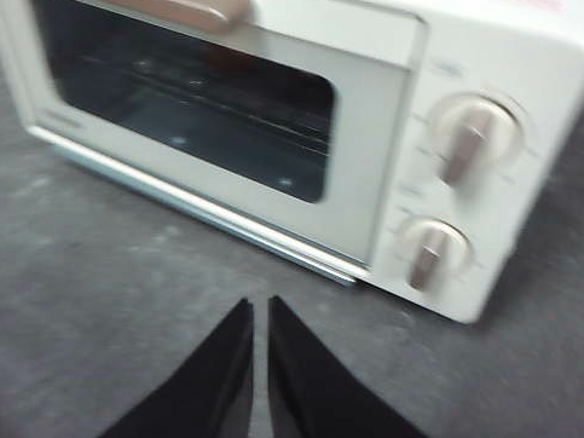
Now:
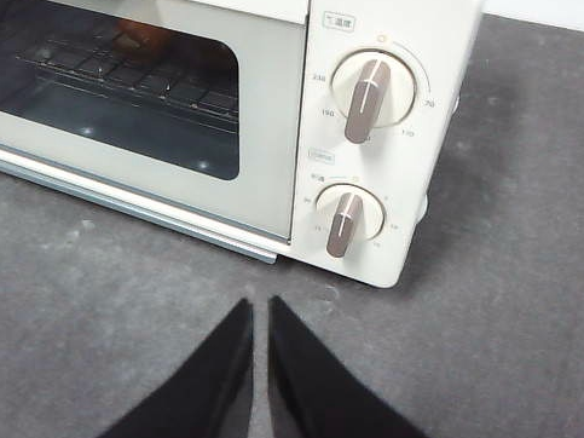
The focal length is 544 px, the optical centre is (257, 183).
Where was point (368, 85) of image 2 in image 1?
[469, 132]
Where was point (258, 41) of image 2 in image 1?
[360, 79]
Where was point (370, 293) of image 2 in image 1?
[446, 324]
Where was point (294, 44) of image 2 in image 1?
[395, 84]
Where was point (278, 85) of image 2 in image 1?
[375, 120]
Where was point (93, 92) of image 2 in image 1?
[184, 104]
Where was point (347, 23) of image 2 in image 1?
[453, 70]
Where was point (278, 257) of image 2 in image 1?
[356, 281]
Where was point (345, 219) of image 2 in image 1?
[428, 253]
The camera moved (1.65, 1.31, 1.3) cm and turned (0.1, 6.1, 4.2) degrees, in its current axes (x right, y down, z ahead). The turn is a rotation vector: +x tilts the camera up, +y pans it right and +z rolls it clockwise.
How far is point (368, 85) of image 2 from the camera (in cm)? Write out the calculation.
Match in image 1: (469, 132)
Lens distortion: small
Without the rotation = (469, 132) rotated by (-0.1, -6.1, -4.2) degrees = (401, 122)
Parallax in y = 122 − 85 = 37 px
Pixels from centre = 122 − 183 = -61 px
Depth = (focal length × move down − pixels from centre × move ahead) / parallax = (544 × 1.31 − (-61) × 1.3) / 37 = (712.64 − (-79.3)) / 37 = 791.94 / 37 = 21.4 cm
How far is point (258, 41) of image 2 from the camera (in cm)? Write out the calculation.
Match in image 1: (360, 79)
Lens distortion: small
Without the rotation = (360, 79) rotated by (-0.1, -6.1, -4.2) degrees = (293, 76)
Parallax in x = 293 − 258 = 35 px
Pixels from centre = 293 − 257 = 36 px
Depth = (focal length × move right − pixels from centre × move ahead) / parallax = (544 × 1.65 − 36 × 1.3) / 35 = (897.6 − 46.8) / 35 = 850.8 / 35 = 24.3 cm
